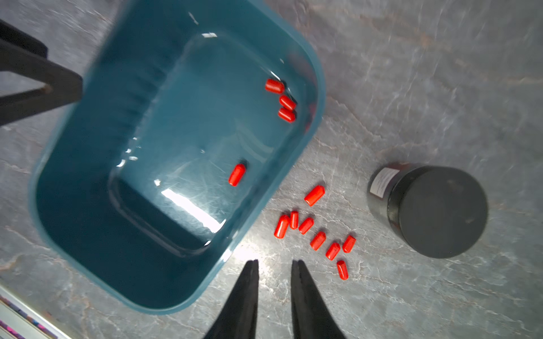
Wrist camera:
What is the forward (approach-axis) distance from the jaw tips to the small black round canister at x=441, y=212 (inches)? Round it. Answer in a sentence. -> The small black round canister at x=441, y=212 lies ahead of the gripper tips, along the gripper axis, by 2 inches.
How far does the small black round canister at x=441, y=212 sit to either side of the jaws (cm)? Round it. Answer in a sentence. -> The horizontal offset in the image from the tool tip to the small black round canister at x=441, y=212 is 13 centimeters right.
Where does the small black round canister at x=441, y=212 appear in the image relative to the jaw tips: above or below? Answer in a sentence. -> The small black round canister at x=441, y=212 appears above the jaw tips in the image.
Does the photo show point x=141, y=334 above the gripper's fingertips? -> No.
